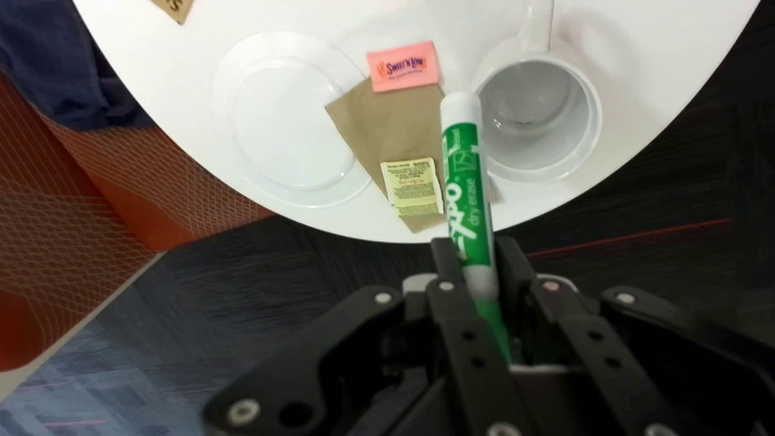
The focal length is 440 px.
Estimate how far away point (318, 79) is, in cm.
42.1
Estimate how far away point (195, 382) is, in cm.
208.0
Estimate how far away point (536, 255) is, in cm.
129.9
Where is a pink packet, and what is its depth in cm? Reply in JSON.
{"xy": [404, 65], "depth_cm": 39.5}
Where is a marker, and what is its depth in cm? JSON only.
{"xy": [467, 183], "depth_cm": 17.2}
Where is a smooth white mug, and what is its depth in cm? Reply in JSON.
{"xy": [542, 111], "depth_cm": 37.6}
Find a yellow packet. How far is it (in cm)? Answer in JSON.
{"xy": [413, 188], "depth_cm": 45.7}
